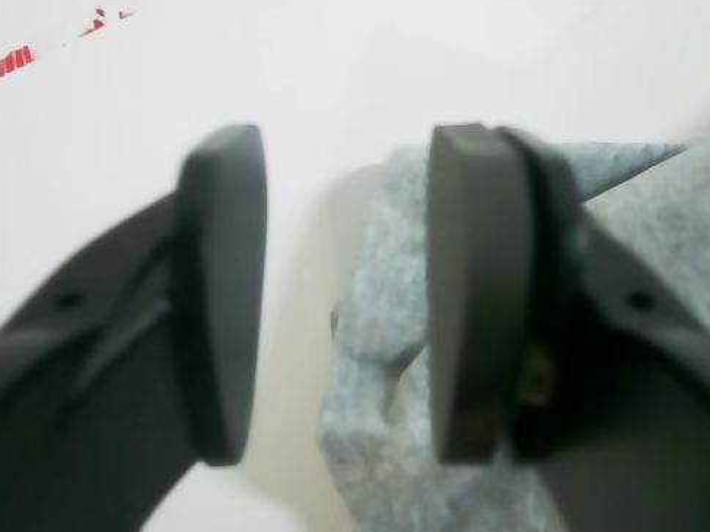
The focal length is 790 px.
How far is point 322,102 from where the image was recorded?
264mm

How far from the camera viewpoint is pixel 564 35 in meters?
0.236

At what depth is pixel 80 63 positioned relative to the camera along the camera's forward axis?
0.302m

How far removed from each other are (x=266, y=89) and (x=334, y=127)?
0.030 m

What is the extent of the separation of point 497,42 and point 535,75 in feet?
0.053

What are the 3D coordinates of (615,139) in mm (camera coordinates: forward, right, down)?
(230, 77, -38)

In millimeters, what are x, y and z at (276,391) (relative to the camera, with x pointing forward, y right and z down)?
(269, -26, 42)

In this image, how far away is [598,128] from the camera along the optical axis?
0.232 m

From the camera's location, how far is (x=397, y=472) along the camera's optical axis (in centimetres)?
24.5

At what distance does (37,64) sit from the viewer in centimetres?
31.0

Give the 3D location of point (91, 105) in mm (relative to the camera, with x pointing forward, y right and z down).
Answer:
(300, -100, -61)

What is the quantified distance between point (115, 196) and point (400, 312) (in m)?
0.120

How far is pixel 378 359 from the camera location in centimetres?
24.9

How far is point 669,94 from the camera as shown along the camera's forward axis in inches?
8.86

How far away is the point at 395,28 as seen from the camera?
0.836 feet
